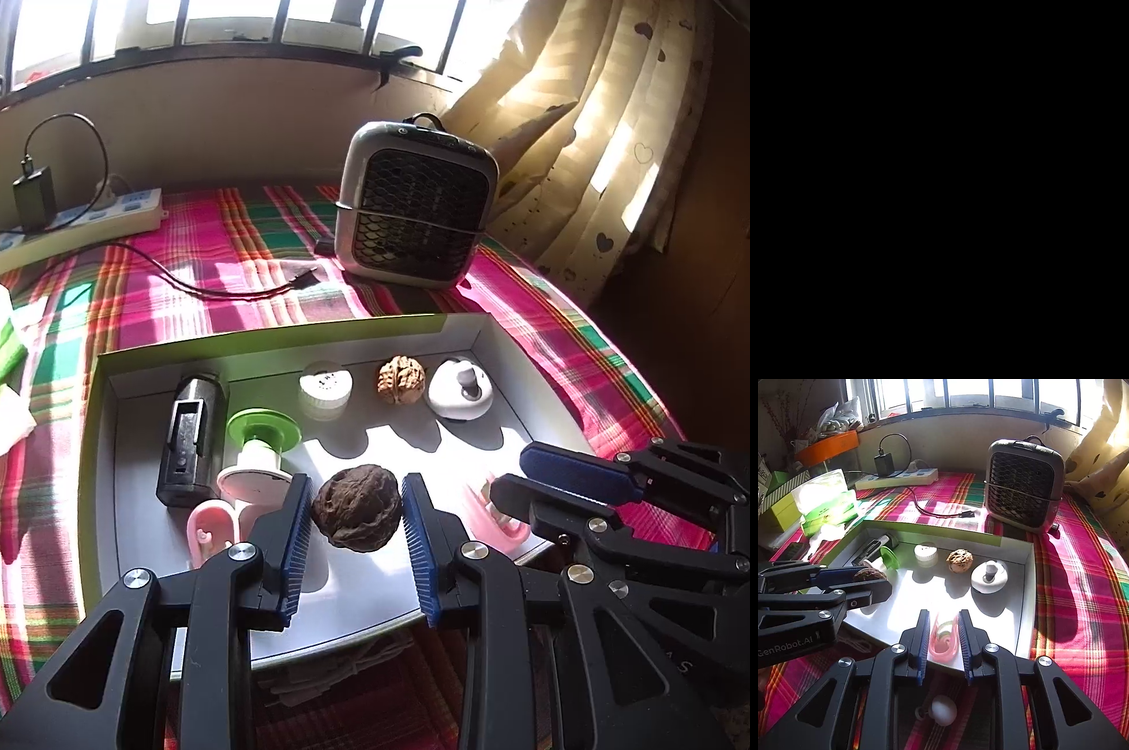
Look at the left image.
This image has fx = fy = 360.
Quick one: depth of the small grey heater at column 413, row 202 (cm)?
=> Around 23.1 centimeters.
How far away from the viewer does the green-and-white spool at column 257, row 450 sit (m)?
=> Around 0.139 meters.
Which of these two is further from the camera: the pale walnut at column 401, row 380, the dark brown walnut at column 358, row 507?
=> The pale walnut sits farther back.
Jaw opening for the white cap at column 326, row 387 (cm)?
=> 2.6 centimeters, roughly.
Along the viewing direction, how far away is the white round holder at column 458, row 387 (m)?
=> The white round holder at column 458, row 387 sits about 0.196 meters away.
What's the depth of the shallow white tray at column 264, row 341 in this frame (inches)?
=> About 7.0 inches.
